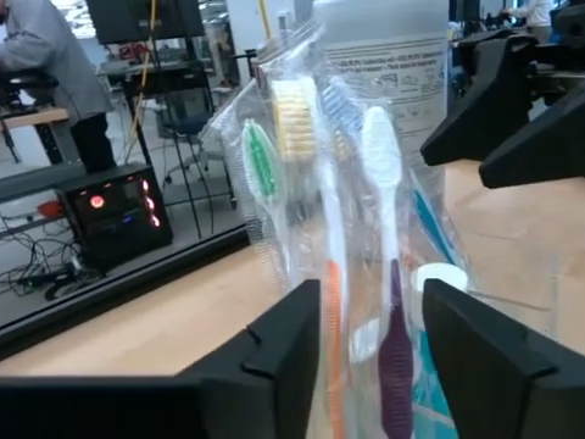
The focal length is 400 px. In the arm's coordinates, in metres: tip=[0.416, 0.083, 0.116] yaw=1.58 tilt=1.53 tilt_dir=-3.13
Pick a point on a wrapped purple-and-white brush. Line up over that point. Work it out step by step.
Wrapped purple-and-white brush: pixel (385, 207)
Going straight down, the gripper lands at: (371, 335)
Error right in the image ≈ 0.007 m
Error up in the image ≈ 0.022 m
Image right, in the arm's axes = (cos(yaw), sin(yaw)) = (cos(1.58), sin(1.58)) = (-0.009, 1.000)
Image up, in the arm's axes = (-sin(yaw), cos(yaw)) = (-1.000, -0.009)
Move = error right × image right + error up × image up = 0.007 × (-0.009, 1.000) + 0.022 × (-1.000, -0.009) = (-0.022, 0.007) m
Goal = tip + move = (0.416, 0.083) + (-0.022, 0.007) = (0.394, 0.090) m
Length of the move = √((-0.022)² + 0.007²) = 0.023 m
Already lined up (within 0.02 m)? 0.023 ≥ 0.02, so no
